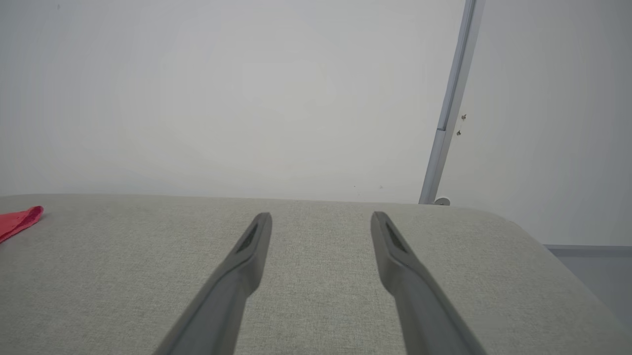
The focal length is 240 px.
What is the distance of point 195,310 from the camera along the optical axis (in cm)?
6.2

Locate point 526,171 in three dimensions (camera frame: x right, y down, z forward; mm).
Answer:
(542, -12, 602)

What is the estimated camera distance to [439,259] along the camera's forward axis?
0.991 feet

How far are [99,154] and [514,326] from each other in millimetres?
799

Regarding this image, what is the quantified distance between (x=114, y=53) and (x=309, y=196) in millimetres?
500

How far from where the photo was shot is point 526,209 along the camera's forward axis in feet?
2.137

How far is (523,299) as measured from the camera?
251 millimetres

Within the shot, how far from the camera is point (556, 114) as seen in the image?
1.761 ft

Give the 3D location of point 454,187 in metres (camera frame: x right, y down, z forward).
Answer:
(0.363, 0.029, 0.622)

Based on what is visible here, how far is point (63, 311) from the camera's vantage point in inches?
9.07

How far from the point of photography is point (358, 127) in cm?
52.5

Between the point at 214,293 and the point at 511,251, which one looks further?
the point at 511,251

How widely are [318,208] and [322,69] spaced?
27.3 centimetres

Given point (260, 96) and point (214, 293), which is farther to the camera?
point (260, 96)

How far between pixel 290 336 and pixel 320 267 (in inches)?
3.25

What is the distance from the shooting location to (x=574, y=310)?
238 mm

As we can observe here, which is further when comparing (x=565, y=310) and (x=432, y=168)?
(x=432, y=168)

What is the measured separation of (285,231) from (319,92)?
0.964 feet

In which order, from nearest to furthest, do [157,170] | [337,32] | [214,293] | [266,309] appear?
1. [214,293]
2. [266,309]
3. [337,32]
4. [157,170]

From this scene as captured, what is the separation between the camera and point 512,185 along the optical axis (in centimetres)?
62.0

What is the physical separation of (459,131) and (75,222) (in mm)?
755

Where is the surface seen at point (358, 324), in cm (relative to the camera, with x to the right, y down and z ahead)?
(4.2, 13.9, 22.6)

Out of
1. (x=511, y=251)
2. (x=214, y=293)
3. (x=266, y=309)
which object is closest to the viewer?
(x=214, y=293)
